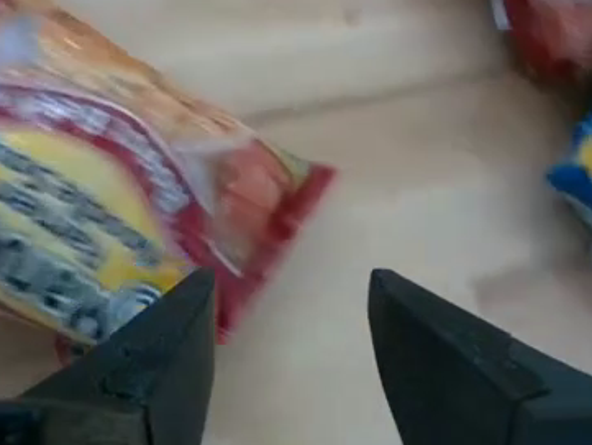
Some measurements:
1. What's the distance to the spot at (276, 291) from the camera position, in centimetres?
around 21.1 centimetres
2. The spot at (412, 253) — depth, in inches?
around 9.3 inches
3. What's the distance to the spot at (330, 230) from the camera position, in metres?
around 0.225 metres
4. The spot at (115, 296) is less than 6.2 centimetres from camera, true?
no
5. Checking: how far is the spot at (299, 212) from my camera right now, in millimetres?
around 205 millimetres
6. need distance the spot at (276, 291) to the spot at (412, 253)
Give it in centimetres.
around 6.4 centimetres
